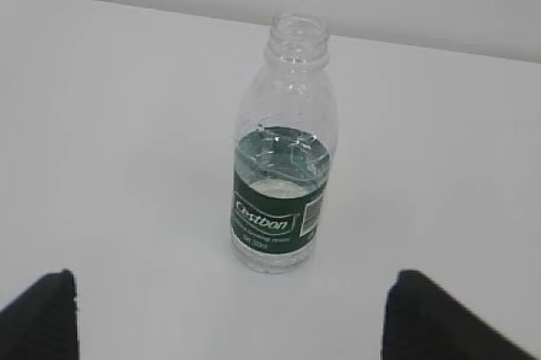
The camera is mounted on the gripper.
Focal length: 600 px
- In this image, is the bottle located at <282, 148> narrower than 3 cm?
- No
